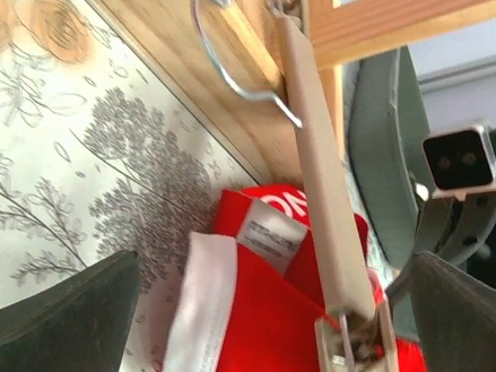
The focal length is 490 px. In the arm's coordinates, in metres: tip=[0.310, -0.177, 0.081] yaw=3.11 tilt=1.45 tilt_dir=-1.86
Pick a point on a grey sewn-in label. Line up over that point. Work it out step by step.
Grey sewn-in label: at (270, 234)
Spot straight below the gripper: (81, 286)
Error right in the picture: about 0.077 m
Error up in the picture: about 0.039 m
Picture right, in the arm's axes = (cos(yaw), sin(yaw)) = (cos(3.11), sin(3.11)) = (-1.000, 0.032)
Picture up, in the arm's axes = (-sin(yaw), cos(yaw)) = (-0.032, -1.000)
Move = error right * picture right + error up * picture up = 0.077 * (-1.000, 0.032) + 0.039 * (-0.032, -1.000) = (-0.078, -0.037) m
Goal = tip + move = (0.310, -0.177) + (-0.078, -0.037) = (0.232, -0.214) m
Length of the move = sqrt((-0.078)^2 + (-0.037)^2) = 0.086 m
Lined up before moving (within 0.02 m)? 0.086 >= 0.02, so no
